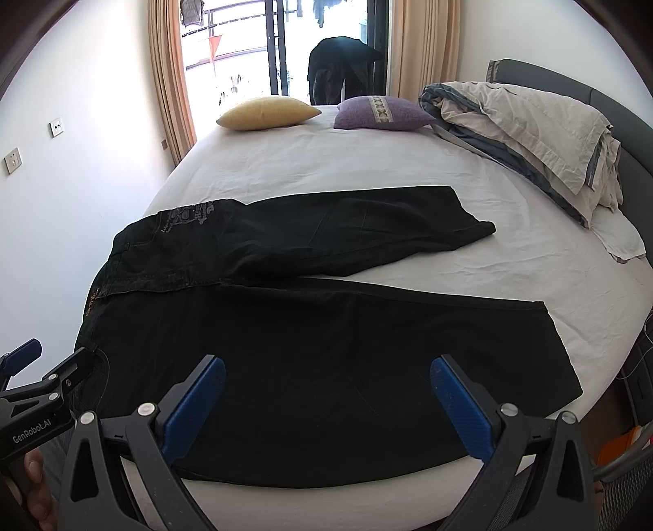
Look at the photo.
The camera depth at the white-sheeted bed seen at (327, 163) is 0.575 metres.
The distance of the black denim pants seen at (327, 351) from the white-sheeted bed seen at (327, 163) is about 0.490 metres.
A string stretched from the spot at (157, 271) to the spot at (245, 175) would measure 0.350 metres.
The camera sees the black denim pants seen at (327, 351) at a depth of 0.241 metres.
The spot at (130, 331) sits 0.232 metres from the camera.
The camera sees the spot at (356, 82) at a depth of 1.644 metres.
The camera sees the spot at (432, 353) at a depth of 0.245 metres.
